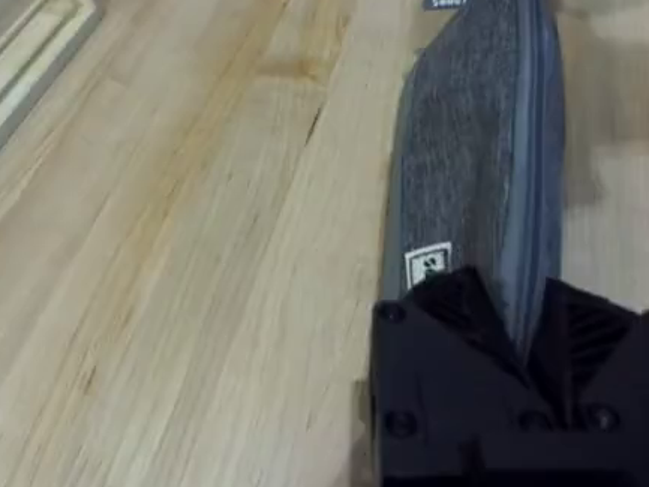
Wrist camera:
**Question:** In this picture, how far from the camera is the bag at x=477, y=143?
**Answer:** 0.202 metres

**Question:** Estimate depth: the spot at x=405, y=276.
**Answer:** 0.215 metres

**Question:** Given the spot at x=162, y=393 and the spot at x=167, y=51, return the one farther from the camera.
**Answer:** the spot at x=167, y=51

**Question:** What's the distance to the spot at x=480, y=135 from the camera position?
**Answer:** 0.202 metres

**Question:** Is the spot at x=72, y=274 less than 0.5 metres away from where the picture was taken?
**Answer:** yes

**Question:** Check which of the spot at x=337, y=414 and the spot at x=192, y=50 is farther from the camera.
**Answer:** the spot at x=192, y=50

